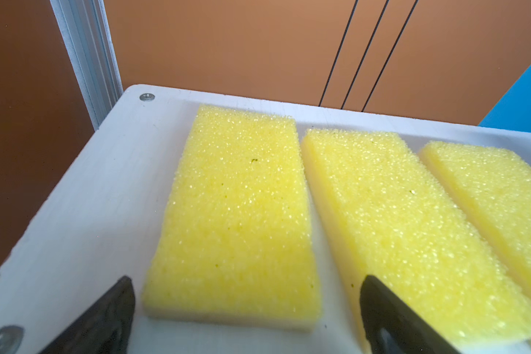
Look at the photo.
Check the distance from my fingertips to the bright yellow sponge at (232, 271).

9 millimeters

